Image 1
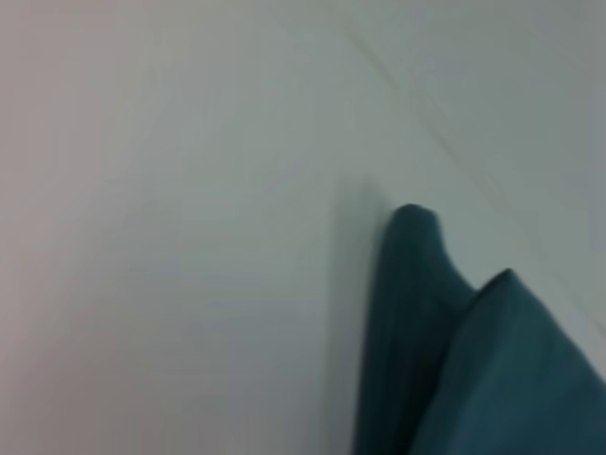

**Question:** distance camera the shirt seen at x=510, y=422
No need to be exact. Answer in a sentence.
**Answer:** Measured from the camera, the shirt seen at x=510, y=422 is 24 cm away.

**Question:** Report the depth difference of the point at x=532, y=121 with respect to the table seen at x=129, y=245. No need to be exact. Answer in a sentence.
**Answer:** The camera's distance to the point at x=532, y=121 is greater than its distance to the table seen at x=129, y=245 by 26 cm.

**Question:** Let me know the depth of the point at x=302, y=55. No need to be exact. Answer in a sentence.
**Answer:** The picture puts the point at x=302, y=55 at a depth of 27 cm.

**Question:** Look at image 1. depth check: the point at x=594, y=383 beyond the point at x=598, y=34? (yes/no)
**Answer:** No.

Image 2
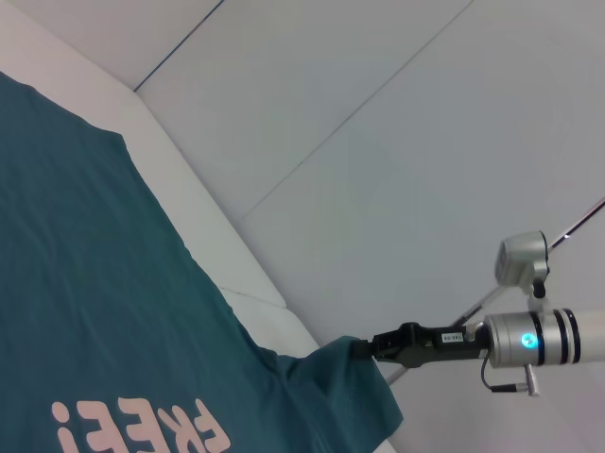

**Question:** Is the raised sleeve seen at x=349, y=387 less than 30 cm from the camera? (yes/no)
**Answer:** No.

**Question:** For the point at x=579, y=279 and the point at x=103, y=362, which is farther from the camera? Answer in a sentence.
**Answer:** Of the point at x=579, y=279 and the point at x=103, y=362, the one sitting further away is the point at x=579, y=279.

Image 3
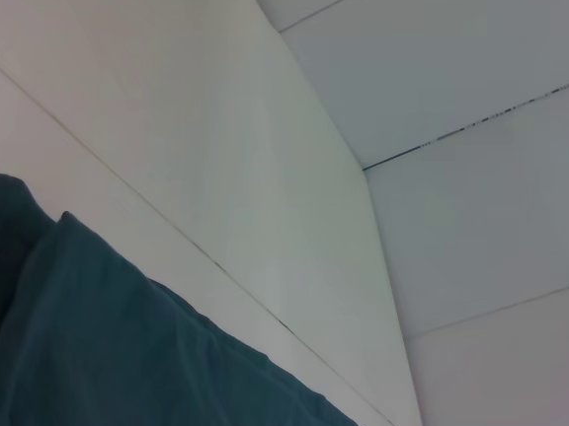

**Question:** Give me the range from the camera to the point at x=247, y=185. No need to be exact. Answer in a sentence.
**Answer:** The range from the camera to the point at x=247, y=185 is 59 cm.

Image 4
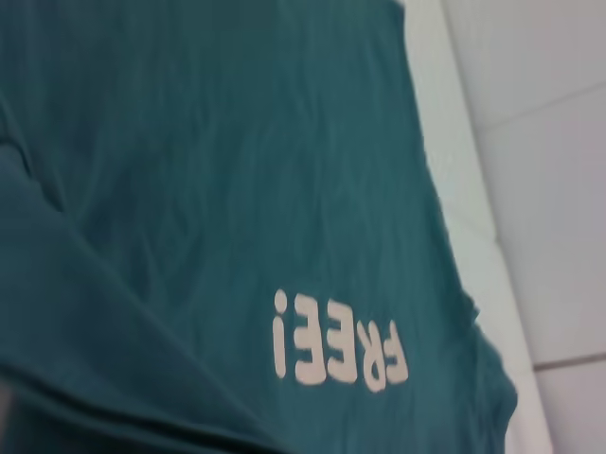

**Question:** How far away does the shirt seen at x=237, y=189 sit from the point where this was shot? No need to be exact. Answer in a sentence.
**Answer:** From the lens, the shirt seen at x=237, y=189 is about 34 cm away.

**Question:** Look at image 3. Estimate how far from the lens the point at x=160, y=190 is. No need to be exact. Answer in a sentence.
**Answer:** From where the picture was taken, the point at x=160, y=190 is about 43 cm away.

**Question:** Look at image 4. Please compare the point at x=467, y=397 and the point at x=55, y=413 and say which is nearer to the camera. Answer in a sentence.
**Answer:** Between the point at x=55, y=413 and the point at x=467, y=397, the nearer to the camera turns out to be the point at x=55, y=413.

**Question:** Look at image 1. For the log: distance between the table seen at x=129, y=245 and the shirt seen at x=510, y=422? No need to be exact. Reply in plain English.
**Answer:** Straight-line distance, the table seen at x=129, y=245 to the shirt seen at x=510, y=422: 13 cm.

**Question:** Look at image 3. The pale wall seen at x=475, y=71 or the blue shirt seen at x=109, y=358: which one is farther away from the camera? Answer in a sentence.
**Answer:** Of the pale wall seen at x=475, y=71 and the blue shirt seen at x=109, y=358, the camera is farther from the pale wall.

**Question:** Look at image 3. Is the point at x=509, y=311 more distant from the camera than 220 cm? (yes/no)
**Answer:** No.

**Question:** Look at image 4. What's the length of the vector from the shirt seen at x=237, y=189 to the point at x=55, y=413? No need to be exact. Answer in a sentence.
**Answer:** The shirt seen at x=237, y=189 and the point at x=55, y=413 sit about 17 cm from each other.

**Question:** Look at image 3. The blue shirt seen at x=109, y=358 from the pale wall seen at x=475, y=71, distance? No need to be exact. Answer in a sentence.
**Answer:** The straight-line distance between the blue shirt seen at x=109, y=358 and the pale wall seen at x=475, y=71 is 92 cm.

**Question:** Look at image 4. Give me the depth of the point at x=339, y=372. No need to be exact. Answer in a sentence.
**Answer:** The distance from the camera to the point at x=339, y=372 is 38 cm.

